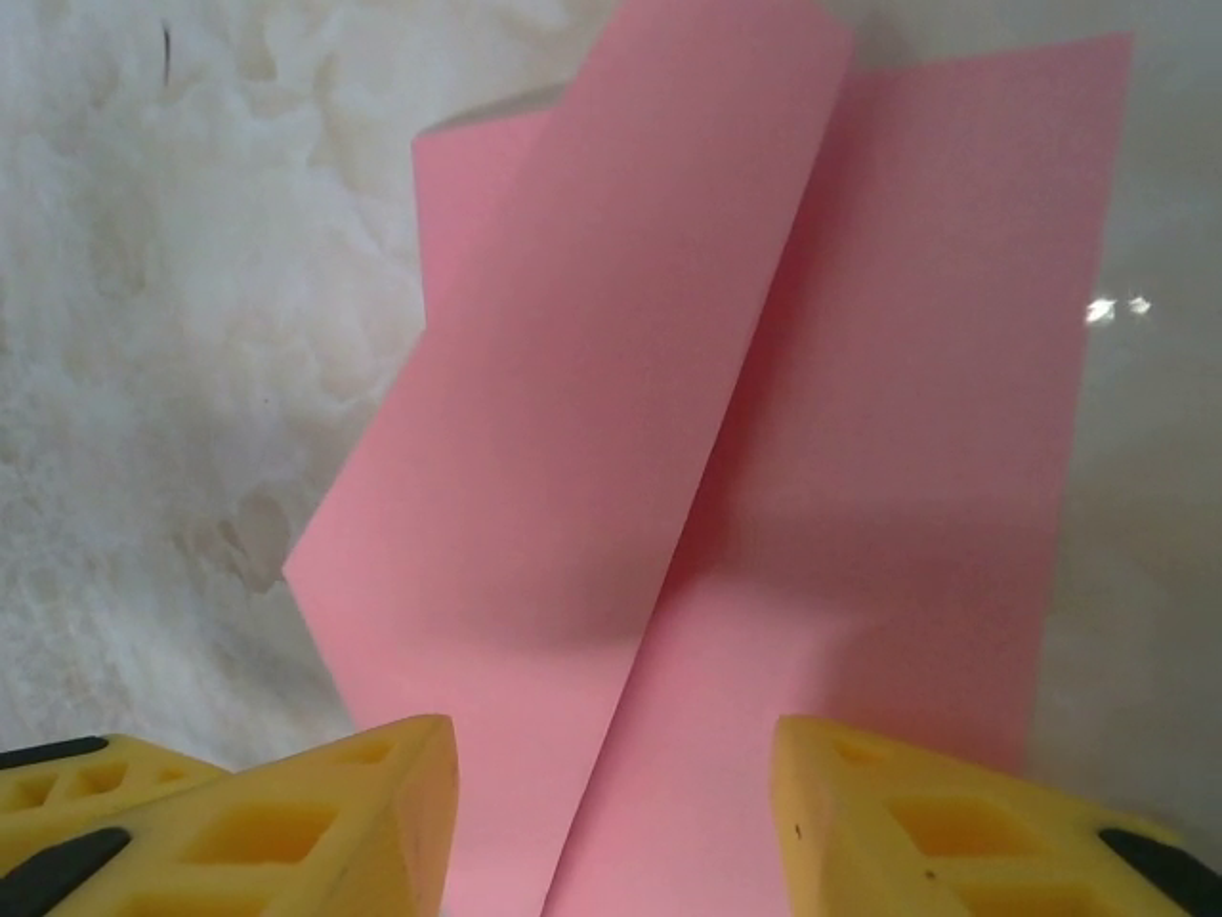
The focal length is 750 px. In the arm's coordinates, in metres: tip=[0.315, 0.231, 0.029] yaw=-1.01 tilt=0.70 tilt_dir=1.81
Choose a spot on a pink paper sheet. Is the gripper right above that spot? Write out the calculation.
Pink paper sheet: pixel (860, 577)
Spot straight below the gripper: (707, 680)
Gap right in the image ≈ 0.021 m
Gap up in the image ≈ 0.021 m
Image right, in the arm's axes = (cos(yaw), sin(yaw)) = (cos(-1.01), sin(-1.01)) = (0.532, -0.847)
Image up, in the arm's axes = (-sin(yaw), cos(yaw)) = (0.847, 0.532)
Move = gap right × image right + gap up × image up = 0.021 × (0.532, -0.847) + 0.021 × (0.847, 0.532) = (0.029, -0.007) m
Target = tip + move = (0.315, 0.231) + (0.029, -0.007) = (0.344, 0.224) m
Distance to move = √(0.029² + (-0.007)²) = 0.030 m
Lined up (within 0.02 m)? 0.030 ≥ 0.02, so no
